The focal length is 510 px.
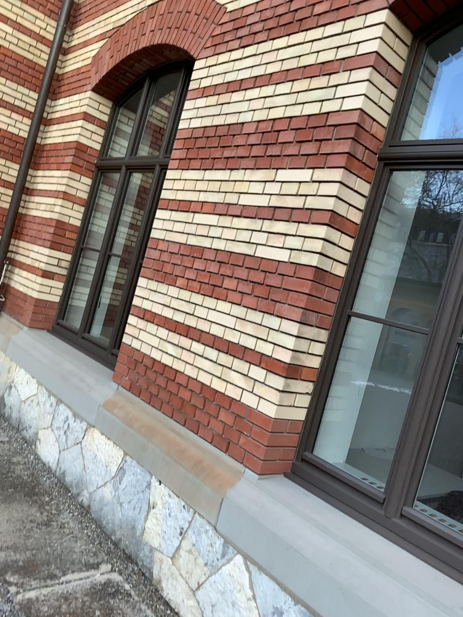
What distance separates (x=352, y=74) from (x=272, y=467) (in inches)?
78.9

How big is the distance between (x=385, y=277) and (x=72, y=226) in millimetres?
3206

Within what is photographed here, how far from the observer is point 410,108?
299 centimetres

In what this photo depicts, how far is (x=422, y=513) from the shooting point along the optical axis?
7.12ft

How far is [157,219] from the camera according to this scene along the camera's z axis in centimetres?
358

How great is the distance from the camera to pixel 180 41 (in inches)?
153

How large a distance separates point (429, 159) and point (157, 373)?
2.00m

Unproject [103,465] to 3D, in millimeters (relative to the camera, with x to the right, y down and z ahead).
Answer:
(-836, 1075, 3369)

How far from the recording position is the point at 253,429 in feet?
8.50

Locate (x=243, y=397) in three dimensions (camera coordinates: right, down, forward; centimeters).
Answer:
(7, 50, 269)

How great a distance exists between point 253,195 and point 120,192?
6.49 ft

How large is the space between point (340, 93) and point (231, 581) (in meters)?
2.42

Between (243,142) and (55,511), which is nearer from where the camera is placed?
(243,142)

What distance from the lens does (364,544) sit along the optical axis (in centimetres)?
207

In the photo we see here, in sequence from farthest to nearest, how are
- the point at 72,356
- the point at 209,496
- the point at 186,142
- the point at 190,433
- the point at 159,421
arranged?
the point at 72,356, the point at 186,142, the point at 159,421, the point at 190,433, the point at 209,496

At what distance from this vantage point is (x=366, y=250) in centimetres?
272

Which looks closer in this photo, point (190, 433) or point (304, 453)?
point (304, 453)

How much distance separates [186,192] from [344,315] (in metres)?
1.41

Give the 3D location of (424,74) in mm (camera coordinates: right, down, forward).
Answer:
(1091, -1280, 2887)

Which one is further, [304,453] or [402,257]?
[402,257]

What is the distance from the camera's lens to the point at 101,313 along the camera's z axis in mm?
4516

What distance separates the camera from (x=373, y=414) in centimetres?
454

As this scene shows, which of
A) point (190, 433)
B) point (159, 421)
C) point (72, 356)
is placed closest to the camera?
point (190, 433)
